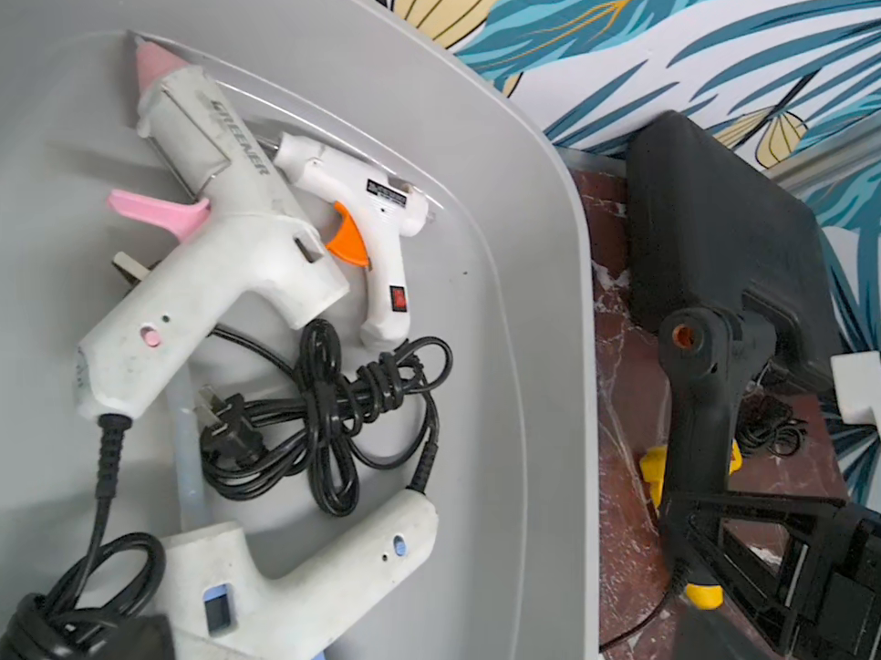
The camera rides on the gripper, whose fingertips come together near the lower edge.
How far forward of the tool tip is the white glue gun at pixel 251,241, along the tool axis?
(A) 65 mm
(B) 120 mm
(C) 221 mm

C

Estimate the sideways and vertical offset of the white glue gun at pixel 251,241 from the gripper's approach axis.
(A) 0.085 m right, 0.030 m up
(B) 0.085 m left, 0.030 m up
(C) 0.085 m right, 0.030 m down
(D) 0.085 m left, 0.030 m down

D

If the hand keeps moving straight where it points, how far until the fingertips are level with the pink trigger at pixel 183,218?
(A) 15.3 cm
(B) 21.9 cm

B

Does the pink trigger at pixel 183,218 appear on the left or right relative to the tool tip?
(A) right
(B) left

B

